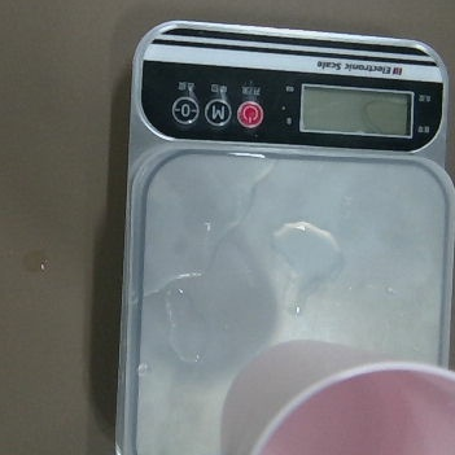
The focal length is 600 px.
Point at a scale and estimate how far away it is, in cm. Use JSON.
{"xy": [293, 197], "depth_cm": 25.4}
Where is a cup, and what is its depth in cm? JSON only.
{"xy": [446, 433], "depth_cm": 20.3}
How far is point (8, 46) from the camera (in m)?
0.270
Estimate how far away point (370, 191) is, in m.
0.260
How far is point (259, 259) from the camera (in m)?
0.252
